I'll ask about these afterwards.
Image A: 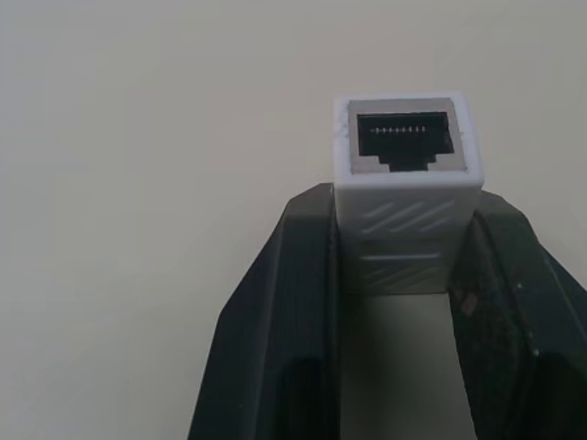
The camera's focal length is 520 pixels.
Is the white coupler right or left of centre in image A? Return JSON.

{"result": "right"}

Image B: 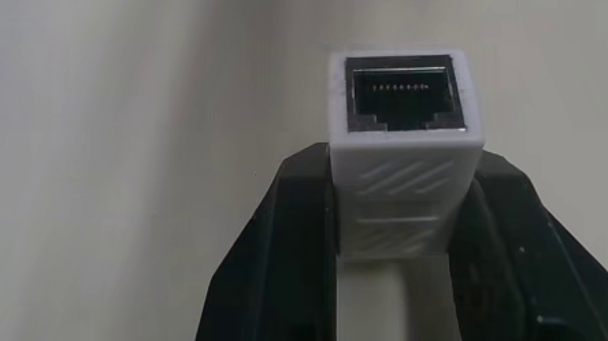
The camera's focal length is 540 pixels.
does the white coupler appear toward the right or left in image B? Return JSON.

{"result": "right"}

